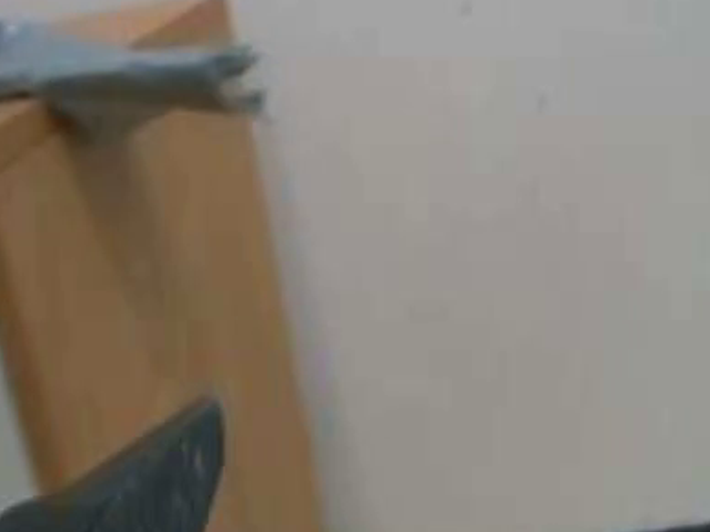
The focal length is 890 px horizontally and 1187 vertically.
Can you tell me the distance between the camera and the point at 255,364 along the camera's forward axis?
2.060ft

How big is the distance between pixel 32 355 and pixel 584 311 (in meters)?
0.49

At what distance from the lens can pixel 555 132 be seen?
70.6cm

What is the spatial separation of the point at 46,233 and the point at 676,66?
19.13 inches

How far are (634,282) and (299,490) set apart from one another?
30.5cm

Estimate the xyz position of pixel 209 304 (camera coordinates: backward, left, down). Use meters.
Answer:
(-0.563, 0.085, 0.018)

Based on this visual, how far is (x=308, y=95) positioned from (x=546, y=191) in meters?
0.20

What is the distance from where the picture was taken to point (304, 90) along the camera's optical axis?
718mm

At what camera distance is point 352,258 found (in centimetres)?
75.5

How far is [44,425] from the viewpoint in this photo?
1.280ft

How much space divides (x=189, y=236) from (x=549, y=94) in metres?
0.30

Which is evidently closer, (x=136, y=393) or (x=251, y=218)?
(x=136, y=393)

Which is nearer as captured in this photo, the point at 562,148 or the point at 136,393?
the point at 136,393

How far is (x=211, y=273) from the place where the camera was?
1.885ft

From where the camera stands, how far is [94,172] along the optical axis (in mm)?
441

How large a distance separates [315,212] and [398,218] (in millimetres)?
67

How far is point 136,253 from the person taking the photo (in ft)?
1.56

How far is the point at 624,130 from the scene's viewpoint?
700 millimetres

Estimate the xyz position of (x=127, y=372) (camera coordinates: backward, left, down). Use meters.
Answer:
(-0.451, 0.106, 0.038)

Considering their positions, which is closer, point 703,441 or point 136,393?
point 136,393

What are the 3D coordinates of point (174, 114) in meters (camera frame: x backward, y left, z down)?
(-0.544, 0.101, -0.065)
